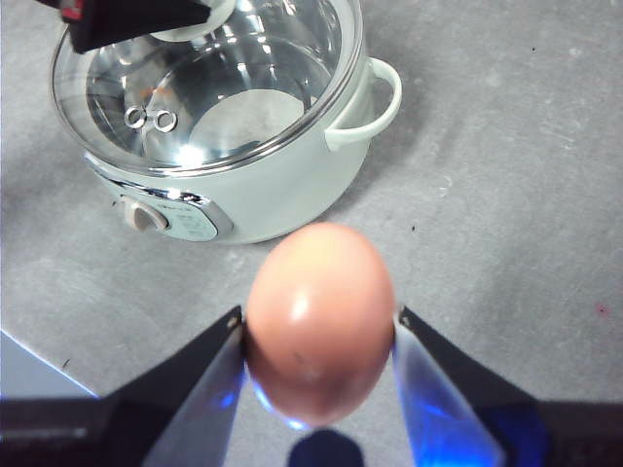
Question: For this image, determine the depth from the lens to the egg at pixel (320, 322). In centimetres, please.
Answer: The egg at pixel (320, 322) sits about 10.5 cm away.

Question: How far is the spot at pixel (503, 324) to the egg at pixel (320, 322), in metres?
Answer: Close to 0.293 m.

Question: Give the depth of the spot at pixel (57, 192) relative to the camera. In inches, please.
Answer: Roughly 18.4 in.

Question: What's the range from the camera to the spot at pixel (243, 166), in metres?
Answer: 0.286 m, roughly.

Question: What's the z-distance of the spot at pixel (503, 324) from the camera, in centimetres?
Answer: Close to 35.3 cm.

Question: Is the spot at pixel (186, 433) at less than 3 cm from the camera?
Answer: no

